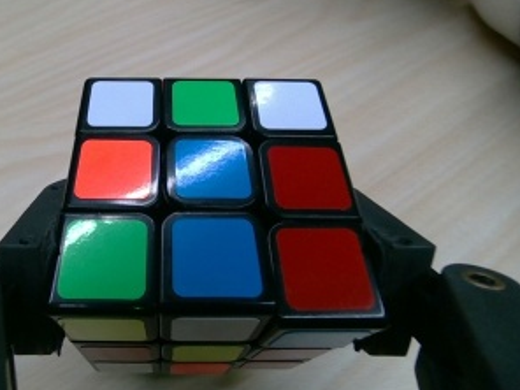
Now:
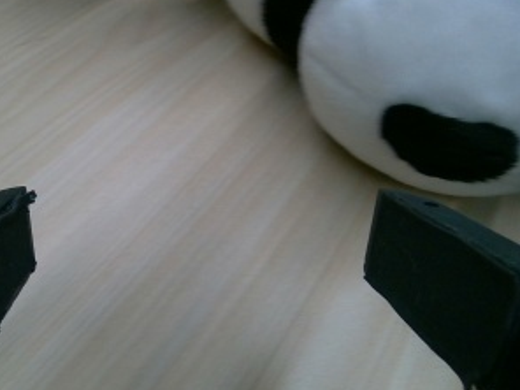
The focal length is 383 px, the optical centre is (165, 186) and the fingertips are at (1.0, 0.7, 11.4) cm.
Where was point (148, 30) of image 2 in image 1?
[367, 9]
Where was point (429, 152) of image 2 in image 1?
out of view
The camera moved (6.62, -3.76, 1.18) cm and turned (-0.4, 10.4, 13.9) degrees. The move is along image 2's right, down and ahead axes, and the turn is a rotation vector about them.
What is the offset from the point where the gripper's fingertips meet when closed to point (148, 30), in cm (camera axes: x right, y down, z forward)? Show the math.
Same point in image 1: (367, 9)
Lens distortion: small
Corrected for the turn = (367, 9) rotated by (0.4, -10.4, -13.9) degrees = (242, -16)
Shift in x = 242 - 148 = 94 px
Pixels from centre = 242 - 165 = 77 px
Depth = (focal length * move right - pixels from centre * move ahead) / shift = (383 * 6.62 - 77 * 1.18) / 94 = (2535.46 - 90.86) / 94 = 2444.6 / 94 = 26.0 cm
Right of the camera = (x - centre x) * depth / focal length = (148 - 165) * 26.0 / 383 = -1.2 cm
Down from the camera = (y - centre y) * depth / focal length = (30 - 186) * 26.0 / 383 = -10.6 cm
Offset = (right, down, depth) - fingertips = (-1.2, -10.6, 26.0) - (1.0, 0.7, 11.4) = (-2.2, -11.3, 14.6) cm
Between the fingers? no
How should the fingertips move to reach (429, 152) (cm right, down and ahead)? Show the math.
Same point in image 1: out of view, so can't triangulate
Depth by eye: about 14.2 cm
Right of the camera = (x - centre x) * depth / focal length = (429 - 165) * 14.2 / 383 = 9.8 cm
Down from the camera = (y - centre y) * depth / focal length = (152 - 186) * 14.2 / 383 = -1.3 cm
Offset = (right, down, depth) - fingertips = (9.8, -1.3, 14.2) - (1.0, 0.7, 11.4) = (8.8, -2.0, 2.8) cm
Between the fingers? no
